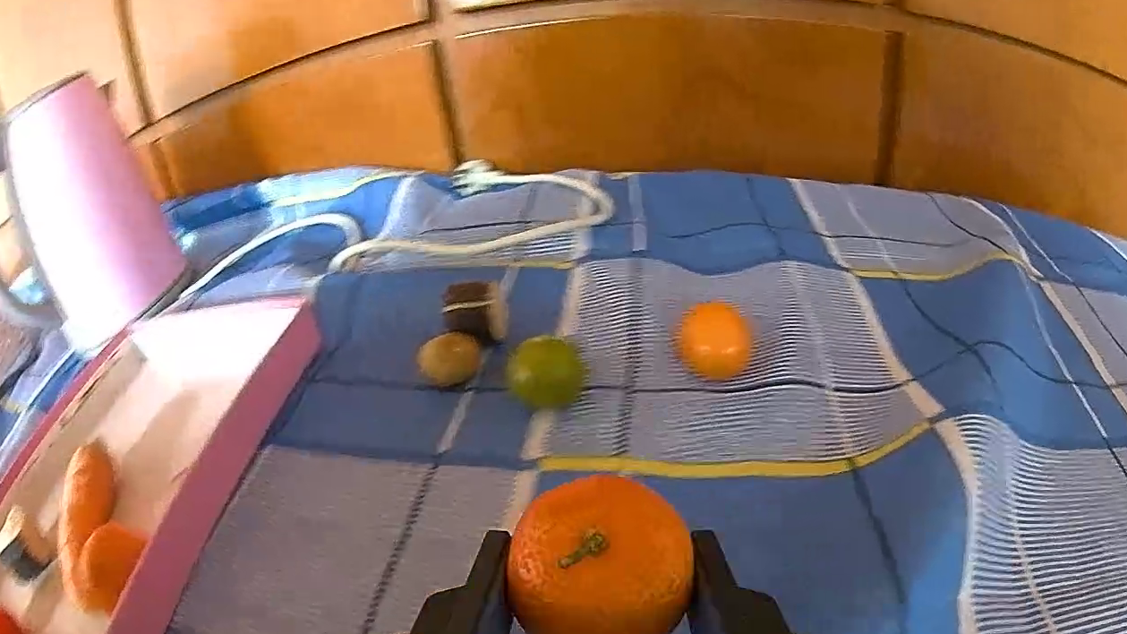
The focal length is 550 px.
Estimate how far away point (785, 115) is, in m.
0.407
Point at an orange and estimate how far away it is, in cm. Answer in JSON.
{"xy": [600, 567], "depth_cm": 9.5}
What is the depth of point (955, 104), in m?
0.368
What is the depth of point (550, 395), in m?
0.235
